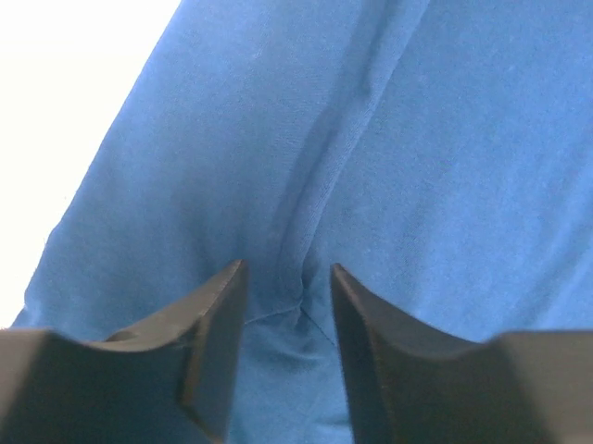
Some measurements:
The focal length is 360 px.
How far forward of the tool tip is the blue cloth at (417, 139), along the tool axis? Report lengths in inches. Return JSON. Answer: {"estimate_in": 2.0}
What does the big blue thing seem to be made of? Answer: Fabric
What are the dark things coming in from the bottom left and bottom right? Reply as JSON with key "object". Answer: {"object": "gripper fingers"}
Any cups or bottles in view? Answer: No, none
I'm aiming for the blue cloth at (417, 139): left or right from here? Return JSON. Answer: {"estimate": "right"}
